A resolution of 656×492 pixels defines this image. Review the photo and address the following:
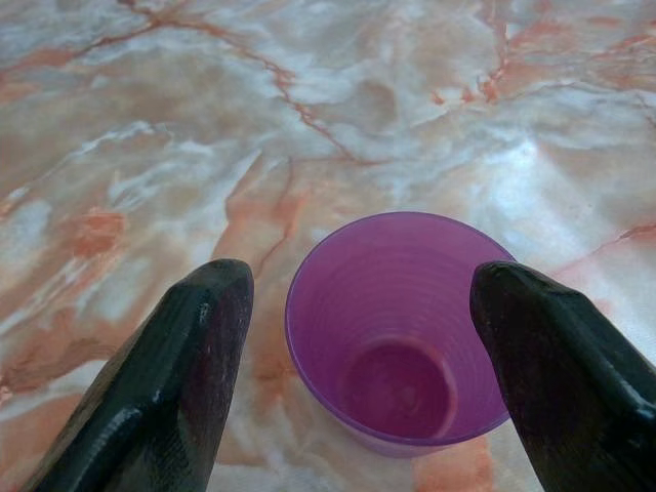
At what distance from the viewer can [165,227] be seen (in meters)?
0.263

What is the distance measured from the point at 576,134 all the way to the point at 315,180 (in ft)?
0.599

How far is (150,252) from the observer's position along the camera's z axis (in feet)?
0.823

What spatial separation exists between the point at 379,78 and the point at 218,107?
0.136m

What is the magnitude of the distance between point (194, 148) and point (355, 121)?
123 mm

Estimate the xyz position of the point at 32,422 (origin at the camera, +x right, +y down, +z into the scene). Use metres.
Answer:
(-0.142, 0.084, 0.194)

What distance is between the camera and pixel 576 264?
0.721 ft

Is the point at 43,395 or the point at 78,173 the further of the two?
the point at 78,173

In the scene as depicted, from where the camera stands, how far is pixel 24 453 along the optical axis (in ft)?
0.611

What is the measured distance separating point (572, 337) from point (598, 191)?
0.743ft

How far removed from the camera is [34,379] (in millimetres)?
207

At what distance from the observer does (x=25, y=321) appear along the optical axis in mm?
230

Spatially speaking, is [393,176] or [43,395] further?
[393,176]

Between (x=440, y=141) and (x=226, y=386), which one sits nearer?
(x=226, y=386)

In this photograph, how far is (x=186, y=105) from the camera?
1.143ft

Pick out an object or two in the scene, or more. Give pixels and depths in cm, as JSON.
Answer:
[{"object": "cup", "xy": [400, 328], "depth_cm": 18.7}]

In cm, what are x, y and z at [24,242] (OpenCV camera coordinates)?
(-20.1, -0.2, 26.7)

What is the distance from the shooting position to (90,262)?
251 millimetres
